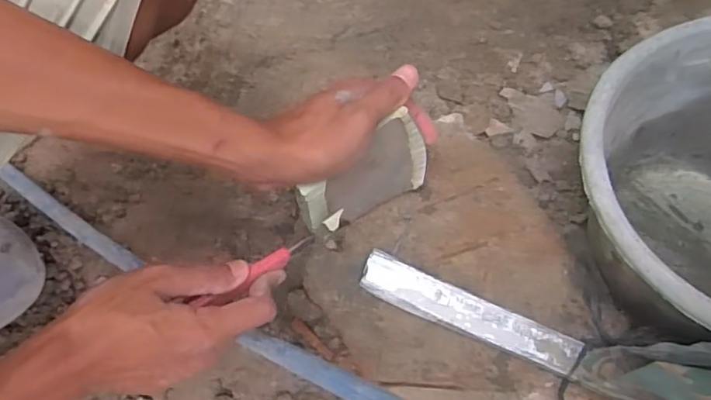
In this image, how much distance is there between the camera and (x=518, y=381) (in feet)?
1.47

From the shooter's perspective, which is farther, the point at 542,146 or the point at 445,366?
the point at 542,146

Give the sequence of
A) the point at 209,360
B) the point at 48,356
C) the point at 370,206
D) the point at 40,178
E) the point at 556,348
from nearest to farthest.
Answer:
the point at 48,356 < the point at 209,360 < the point at 556,348 < the point at 370,206 < the point at 40,178

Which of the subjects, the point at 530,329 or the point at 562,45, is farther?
the point at 562,45

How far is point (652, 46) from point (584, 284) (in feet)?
0.63

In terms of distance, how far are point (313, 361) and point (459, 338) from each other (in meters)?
0.12

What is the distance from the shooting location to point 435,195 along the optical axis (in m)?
0.50

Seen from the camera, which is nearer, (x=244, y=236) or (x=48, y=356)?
(x=48, y=356)

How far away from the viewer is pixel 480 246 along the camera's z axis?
487 millimetres

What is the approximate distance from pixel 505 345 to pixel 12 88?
0.37 meters

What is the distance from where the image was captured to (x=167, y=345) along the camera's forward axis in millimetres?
376

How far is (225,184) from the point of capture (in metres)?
0.58

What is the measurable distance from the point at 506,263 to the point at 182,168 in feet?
1.12

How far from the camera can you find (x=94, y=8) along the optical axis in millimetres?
360

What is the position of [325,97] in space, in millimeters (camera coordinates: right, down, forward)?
(-21, -71, 402)

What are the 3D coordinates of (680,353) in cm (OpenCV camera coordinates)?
(21.5, 10.2, 38.4)

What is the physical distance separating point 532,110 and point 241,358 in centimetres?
37.5

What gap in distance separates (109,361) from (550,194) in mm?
406

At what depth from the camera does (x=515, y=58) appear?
2.051 feet

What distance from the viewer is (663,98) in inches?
18.86

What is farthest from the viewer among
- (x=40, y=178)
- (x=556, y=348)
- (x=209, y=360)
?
(x=40, y=178)

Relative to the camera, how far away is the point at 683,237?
528 millimetres

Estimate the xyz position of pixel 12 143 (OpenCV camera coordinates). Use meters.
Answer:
(-0.223, -0.037, 0.378)
